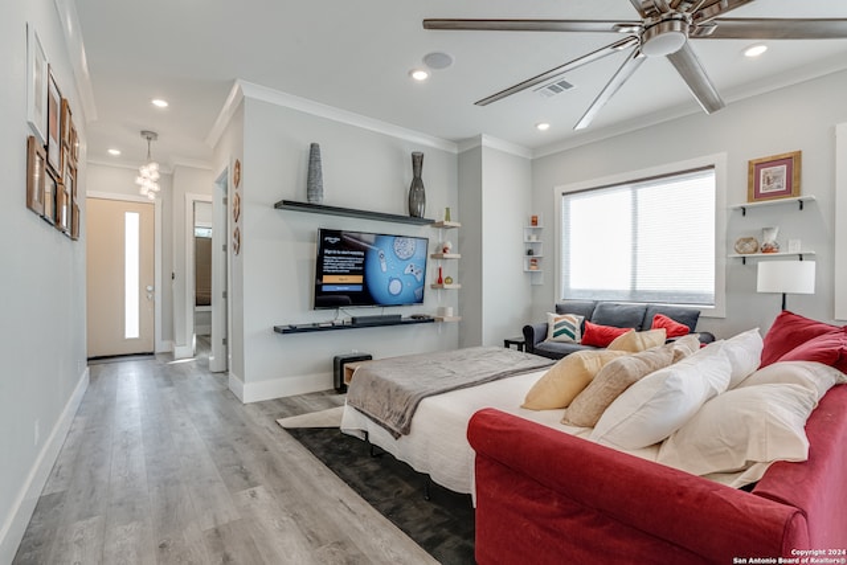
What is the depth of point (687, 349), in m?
1.980
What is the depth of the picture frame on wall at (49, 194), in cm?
239.8
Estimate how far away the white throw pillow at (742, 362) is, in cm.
177.1
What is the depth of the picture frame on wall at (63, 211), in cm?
273.8
